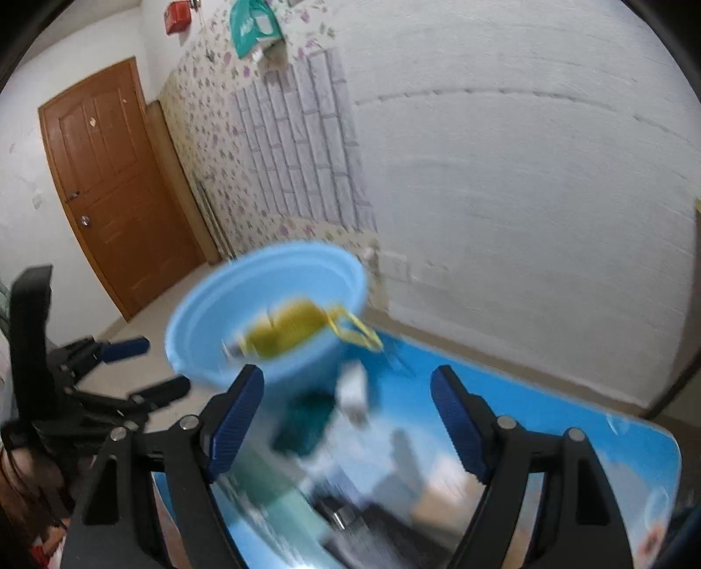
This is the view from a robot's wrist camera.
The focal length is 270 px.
Depth reading at pixel (x=355, y=336)?
About 22.4 centimetres

Is the separation between pixel (x=561, y=294) and the camera under 21 centimetres? Yes or no?
No

Compute the depth of pixel (x=123, y=297) in camera coordinates.
About 156.3 centimetres

How far is pixel (x=135, y=385) from where the picture was taken?
About 111.3 centimetres

